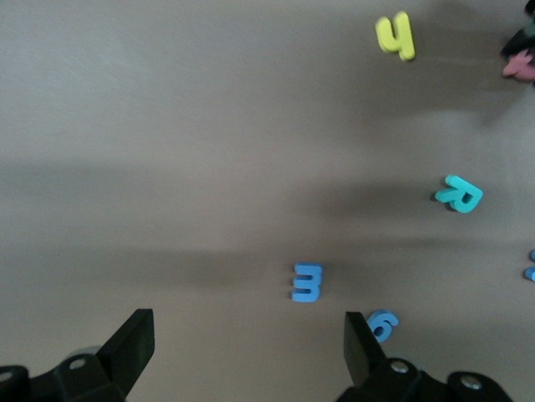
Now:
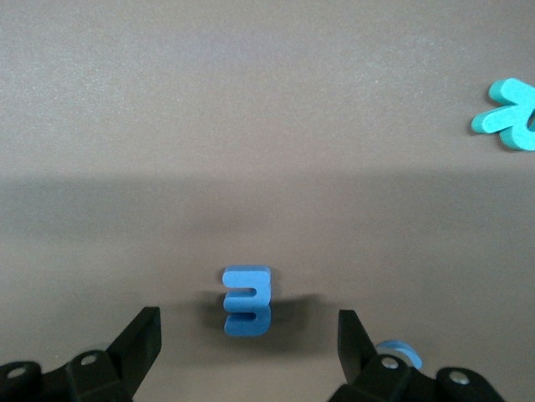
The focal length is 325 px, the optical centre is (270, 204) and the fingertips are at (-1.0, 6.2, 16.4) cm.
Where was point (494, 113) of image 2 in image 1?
[446, 193]
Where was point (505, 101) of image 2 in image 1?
[451, 186]
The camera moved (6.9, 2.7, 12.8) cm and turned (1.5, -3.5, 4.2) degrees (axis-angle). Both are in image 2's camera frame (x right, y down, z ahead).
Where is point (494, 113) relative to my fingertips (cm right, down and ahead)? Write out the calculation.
Match in image 1: (446, 193)
Lens distortion: small
With the camera's turn undone = (446, 193) rotated by (-1.5, 3.5, -4.2) degrees = (471, 187)
Shift in y = 187 - 113 = 74 px
Pixels from centre = 187 - 204 = -17 px
Depth = (focal length * move down - pixels from centre * move ahead) / shift = (325 * 2.7 - (-17) * 12.8) / 74 = (877.5 - (-217.6)) / 74 = 1095.1 / 74 = 14.8 cm
Right of the camera = (x - centre x) * depth / focal length = (494 - 270) * 14.8 / 325 = 10.2 cm
Down from the camera = (y - centre y) * depth / focal length = (113 - 204) * 14.8 / 325 = -4.1 cm
Offset = (right, down, depth) - fingertips = (10.2, -4.1, 14.8) - (-1.0, 6.2, 16.4) = (11.2, -10.3, -1.6) cm
Between the fingers? no
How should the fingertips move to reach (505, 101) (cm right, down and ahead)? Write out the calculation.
Match in image 1: (451, 186)
Lens distortion: small
With the camera's turn undone = (451, 186) rotated by (-1.5, 3.5, -4.2) degrees = (476, 180)
Shift in y = 180 - 101 = 79 px
Pixels from centre = 180 - 204 = -24 px
Depth = (focal length * move down - pixels from centre * move ahead) / shift = (325 * 2.7 - (-24) * 12.8) / 79 = (877.5 - (-307.2)) / 79 = 1184.7 / 79 = 15.0 cm
Right of the camera = (x - centre x) * depth / focal length = (505 - 270) * 15.0 / 325 = 10.8 cm
Down from the camera = (y - centre y) * depth / focal length = (101 - 204) * 15.0 / 325 = -4.8 cm
Offset = (right, down, depth) - fingertips = (10.8, -4.8, 15.0) - (-1.0, 6.2, 16.4) = (11.8, -11.0, -1.4) cm
Between the fingers? no
